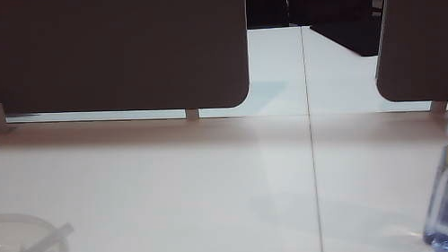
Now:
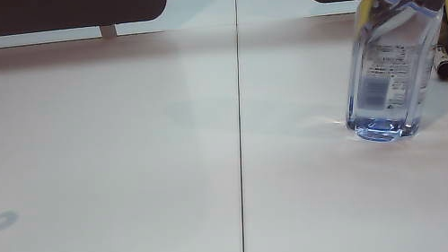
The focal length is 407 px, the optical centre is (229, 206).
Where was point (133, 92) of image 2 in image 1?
[219, 181]
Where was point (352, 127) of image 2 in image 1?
[429, 242]
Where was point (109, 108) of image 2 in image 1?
[199, 197]
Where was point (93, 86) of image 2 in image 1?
[183, 171]
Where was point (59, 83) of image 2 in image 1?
[152, 165]
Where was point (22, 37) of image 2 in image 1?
[117, 113]
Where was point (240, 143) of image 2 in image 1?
[321, 247]
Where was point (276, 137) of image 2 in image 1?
[355, 244]
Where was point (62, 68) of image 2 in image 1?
[153, 149]
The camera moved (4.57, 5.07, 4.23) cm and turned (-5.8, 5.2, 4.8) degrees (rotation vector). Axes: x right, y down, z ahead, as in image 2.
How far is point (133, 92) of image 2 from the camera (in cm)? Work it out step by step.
Same point in image 1: (219, 181)
Lens distortion: small
Corrected for the turn = (219, 181) rotated by (5.8, -5.2, -4.8) degrees = (178, 141)
Disparity in y = 141 - 92 = 49 px
Pixels from centre = 141 - 206 = -65 px
Depth = (focal length * move down - pixels from centre * move ahead) / disparity = (407 * 5.07 - (-65) * 4.23) / 49 = (2063.49 - (-274.95)) / 49 = 2338.44 / 49 = 47.7 cm
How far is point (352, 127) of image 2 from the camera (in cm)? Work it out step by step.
Same point in image 1: (429, 242)
Lens distortion: small
Corrected for the turn = (429, 242) rotated by (5.8, -5.2, -4.8) degrees = (385, 185)
Disparity in y = 185 - 127 = 58 px
Pixels from centre = 185 - 206 = -21 px
Depth = (focal length * move down - pixels from centre * move ahead) / disparity = (407 * 5.07 - (-21) * 4.23) / 58 = (2063.49 - (-88.83)) / 58 = 2152.32 / 58 = 37.1 cm
